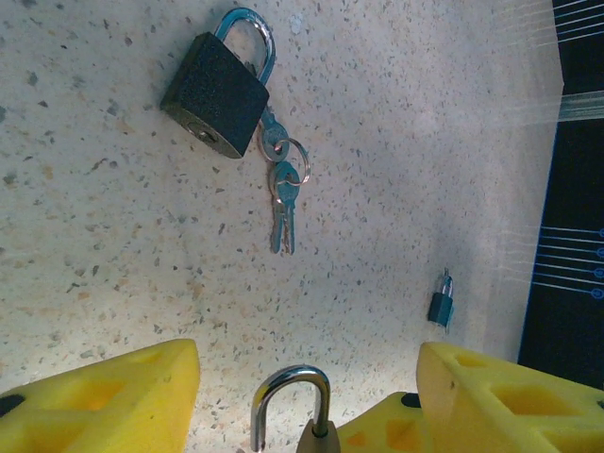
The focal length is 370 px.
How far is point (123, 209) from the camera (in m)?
0.11
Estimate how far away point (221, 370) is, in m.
0.14
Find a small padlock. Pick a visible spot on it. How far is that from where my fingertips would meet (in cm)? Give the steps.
Where the fingertips would meet: at (306, 360), depth ~ 9.3 cm
Small padlock: at (440, 307), depth ~ 29.7 cm
Ahead = object depth - fingertip depth = 29.7 - 9.3 = 20.4 cm
Right of the fingertips ~ 11.1 cm
Down from the fingertips ~ 3.2 cm
Total distance = sqrt(ahead**2 + right**2 + down**2) = sqrt(20.4**2 + 11.1**2 + 3.2**2) = 23.4 cm
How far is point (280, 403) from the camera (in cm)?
17.3
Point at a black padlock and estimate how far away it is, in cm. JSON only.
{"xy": [212, 92], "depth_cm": 11.8}
